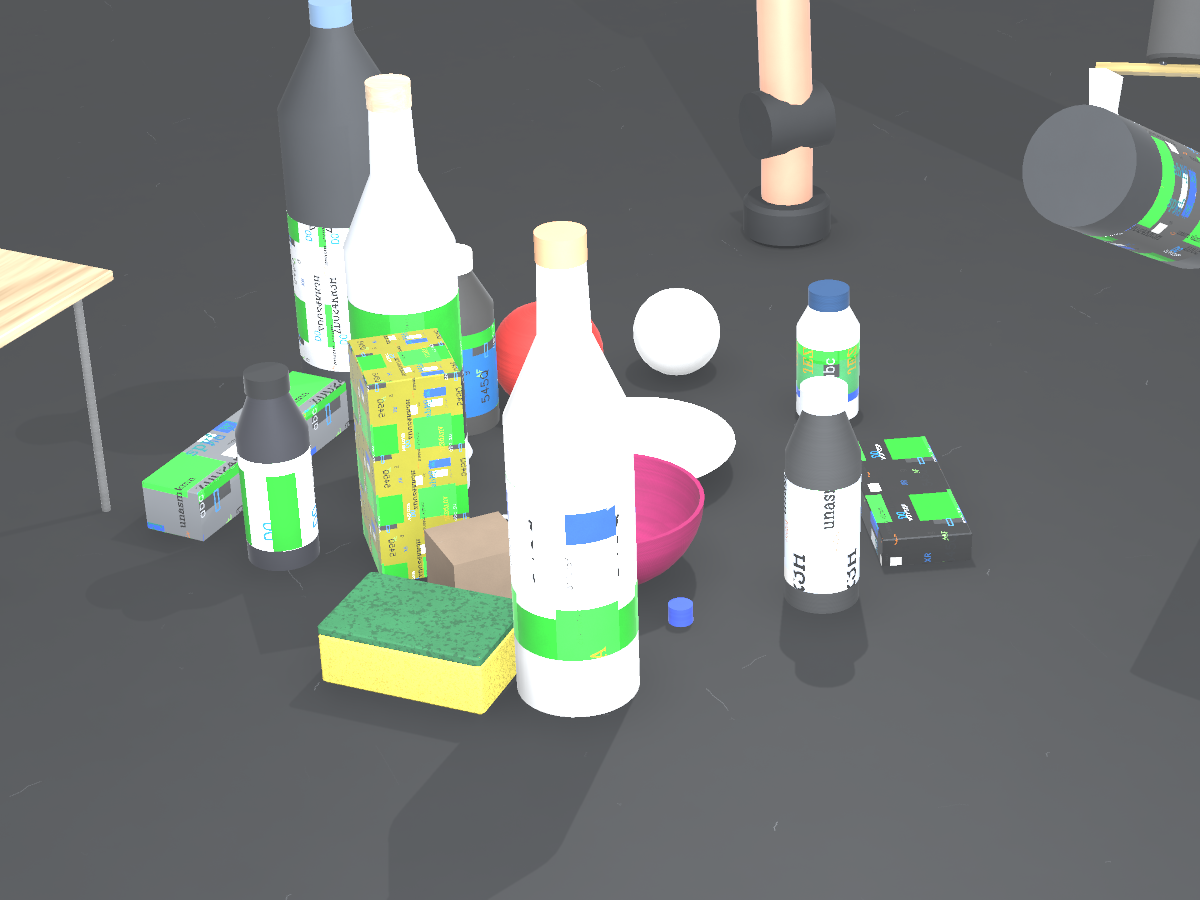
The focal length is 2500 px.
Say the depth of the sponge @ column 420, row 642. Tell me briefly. About 1.51 meters from the camera.
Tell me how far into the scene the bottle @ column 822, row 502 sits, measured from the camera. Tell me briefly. That's 1.57 meters.
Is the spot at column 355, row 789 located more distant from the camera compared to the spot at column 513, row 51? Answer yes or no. No.
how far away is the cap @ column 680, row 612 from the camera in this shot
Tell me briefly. The camera is 1.59 meters from the cap @ column 680, row 612.
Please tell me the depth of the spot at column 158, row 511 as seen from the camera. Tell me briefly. Depth: 1.72 meters.
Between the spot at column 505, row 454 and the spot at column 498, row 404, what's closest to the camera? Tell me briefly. The spot at column 505, row 454, by the look of it.
